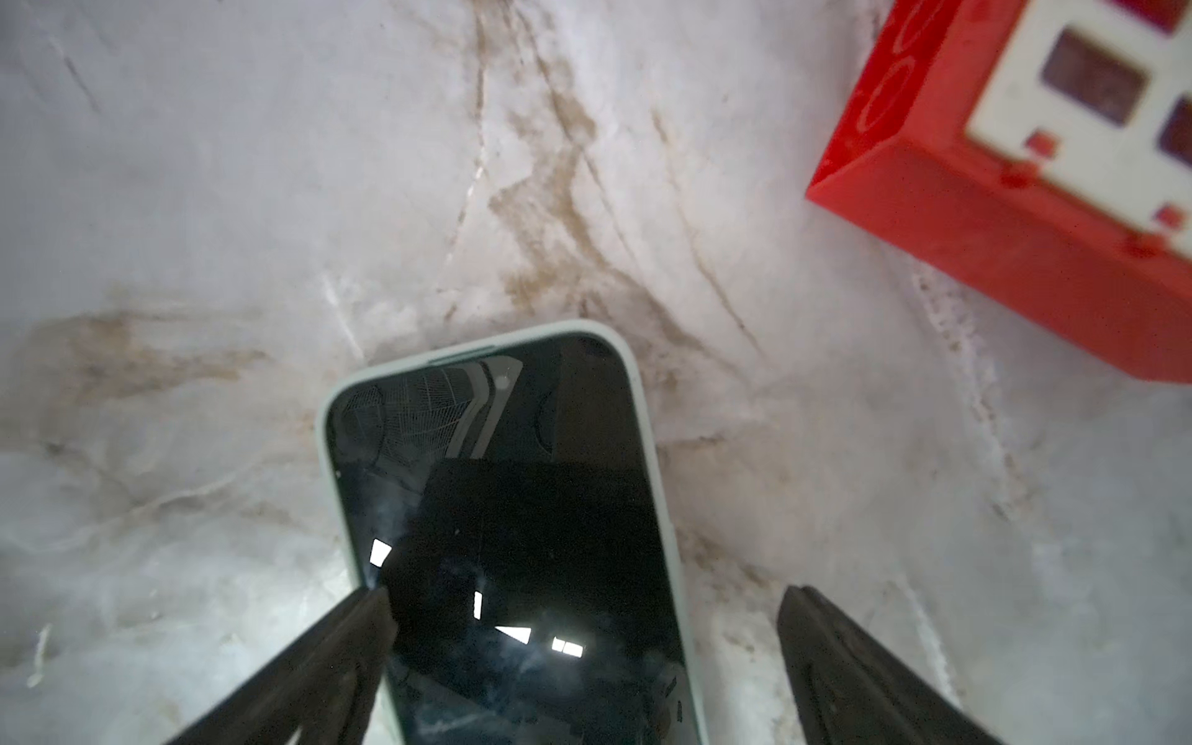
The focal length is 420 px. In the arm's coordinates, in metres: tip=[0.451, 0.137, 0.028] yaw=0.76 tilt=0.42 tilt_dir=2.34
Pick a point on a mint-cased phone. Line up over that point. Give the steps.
Mint-cased phone: pixel (516, 548)
Going straight down, the gripper lands at: (590, 601)
Error right in the image: about -0.017 m
Error up in the image: about 0.012 m
Image right, in the arm's axes = (cos(yaw), sin(yaw)) = (cos(0.76), sin(0.76)) = (0.725, 0.689)
Image up, in the arm's axes = (-sin(yaw), cos(yaw)) = (-0.689, 0.725)
Move = error right * image right + error up * image up = -0.017 * (0.725, 0.689) + 0.012 * (-0.689, 0.725) = (-0.021, -0.003) m
Goal = tip + move = (0.451, 0.137) + (-0.021, -0.003) = (0.430, 0.134) m
Distance to move = sqrt((-0.021)^2 + (-0.003)^2) = 0.021 m
Lined up to begin with (within 0.02 m)? 0.021 >= 0.02, so no
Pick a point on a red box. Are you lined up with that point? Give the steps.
Red box: pixel (1006, 213)
Going straight down, the gripper lands at: (590, 601)
Error right in the image: about 0.073 m
Error up in the image: about 0.078 m
Image right, in the arm's axes = (cos(yaw), sin(yaw)) = (cos(0.76), sin(0.76)) = (0.725, 0.689)
Image up, in the arm's axes = (-sin(yaw), cos(yaw)) = (-0.689, 0.725)
Move = error right * image right + error up * image up = 0.073 * (0.725, 0.689) + 0.078 * (-0.689, 0.725) = (-0.001, 0.107) m
Goal = tip + move = (0.451, 0.137) + (-0.001, 0.107) = (0.450, 0.244) m
Distance to move = sqrt((-0.001)^2 + 0.107^2) = 0.107 m
Lined up (within 0.02 m)? 0.107 >= 0.02, so no
